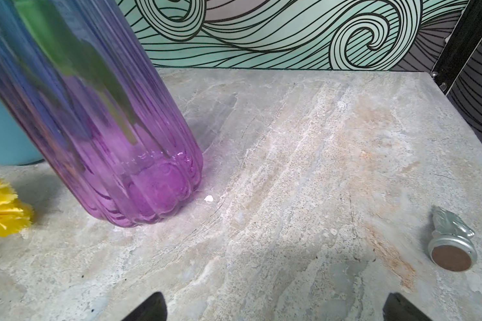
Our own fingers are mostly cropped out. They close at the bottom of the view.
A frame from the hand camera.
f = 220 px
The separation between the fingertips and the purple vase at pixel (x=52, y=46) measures 16 cm.
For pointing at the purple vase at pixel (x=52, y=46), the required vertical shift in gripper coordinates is up.
